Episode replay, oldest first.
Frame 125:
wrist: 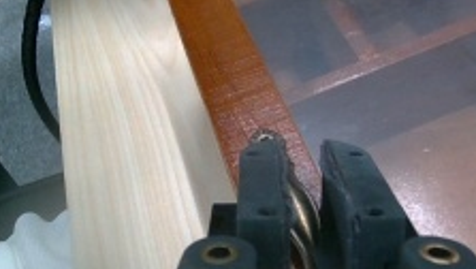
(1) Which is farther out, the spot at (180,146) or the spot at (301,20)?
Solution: The spot at (180,146).
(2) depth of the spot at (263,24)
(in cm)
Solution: 20.0 centimetres.
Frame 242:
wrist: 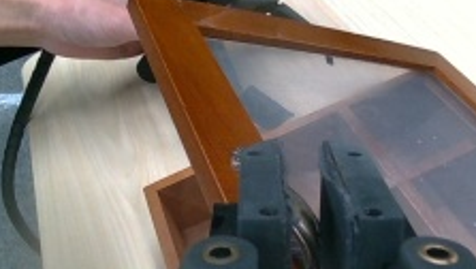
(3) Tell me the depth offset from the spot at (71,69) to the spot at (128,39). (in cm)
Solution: -12.8 centimetres.
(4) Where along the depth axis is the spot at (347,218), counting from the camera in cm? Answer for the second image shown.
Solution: 7.8 centimetres.
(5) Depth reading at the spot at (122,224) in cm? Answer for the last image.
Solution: 31.9 centimetres.
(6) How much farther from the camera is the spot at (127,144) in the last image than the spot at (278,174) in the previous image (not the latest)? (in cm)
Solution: 27.9 centimetres.
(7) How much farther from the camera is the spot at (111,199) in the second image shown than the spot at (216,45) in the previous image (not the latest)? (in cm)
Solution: 15.3 centimetres.
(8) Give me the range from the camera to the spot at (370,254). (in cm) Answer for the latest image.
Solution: 7.5 centimetres.
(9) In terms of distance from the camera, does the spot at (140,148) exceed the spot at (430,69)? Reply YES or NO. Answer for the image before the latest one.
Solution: YES.
